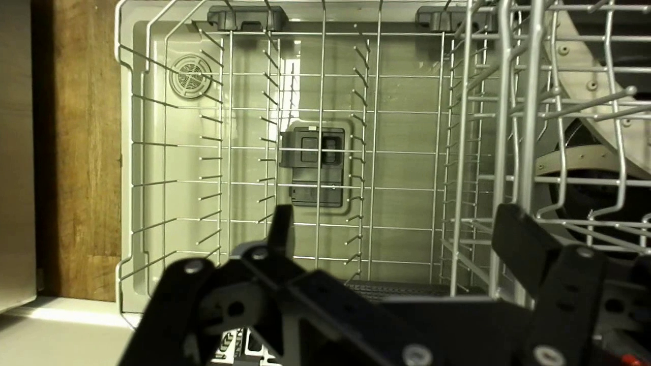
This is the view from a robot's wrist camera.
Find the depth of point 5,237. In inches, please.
31.3 inches
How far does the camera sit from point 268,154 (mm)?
687 millimeters
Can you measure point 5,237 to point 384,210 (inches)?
31.5 inches
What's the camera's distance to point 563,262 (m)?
0.112 meters
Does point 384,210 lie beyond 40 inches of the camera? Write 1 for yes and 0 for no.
0
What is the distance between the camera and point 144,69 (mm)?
698 millimeters
